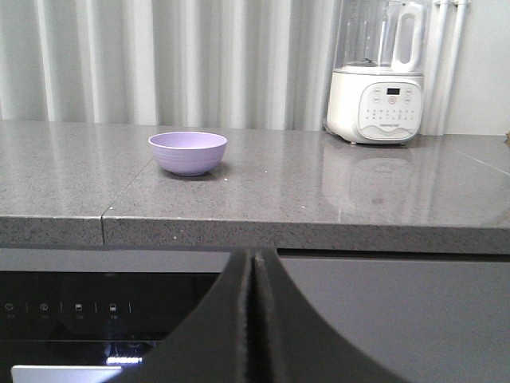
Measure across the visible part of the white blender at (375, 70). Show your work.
Physical size ≈ 21.0 cm
Edges: (334, 69), (422, 73)
Apparent size = sqrt((422 - 334)^2 + (73 - 69)^2) = 88 px
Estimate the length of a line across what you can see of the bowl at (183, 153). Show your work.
Physical size ≈ 11.5 cm
Edges: (153, 153), (223, 153)
Apparent size = 223 - 153 = 70 px
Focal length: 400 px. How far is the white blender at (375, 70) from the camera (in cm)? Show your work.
Depth = focal length * physical size / apparent size = 400 * 21.0 / 88 = 95.5 cm
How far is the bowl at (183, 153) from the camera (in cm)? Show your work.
Depth = focal length * physical size / apparent size = 400 * 11.5 / 70 = 65.7 cm
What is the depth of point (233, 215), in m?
0.529
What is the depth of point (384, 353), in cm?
60.4
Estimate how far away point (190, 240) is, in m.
0.522
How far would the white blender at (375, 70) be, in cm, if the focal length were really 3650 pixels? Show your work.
Depth = focal length * physical size / apparent size = 3650 * 21.0 / 88 = 871.0 cm
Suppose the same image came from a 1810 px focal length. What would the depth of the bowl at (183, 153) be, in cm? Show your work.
Depth = focal length * physical size / apparent size = 1810 * 11.5 / 70 = 297.4 cm
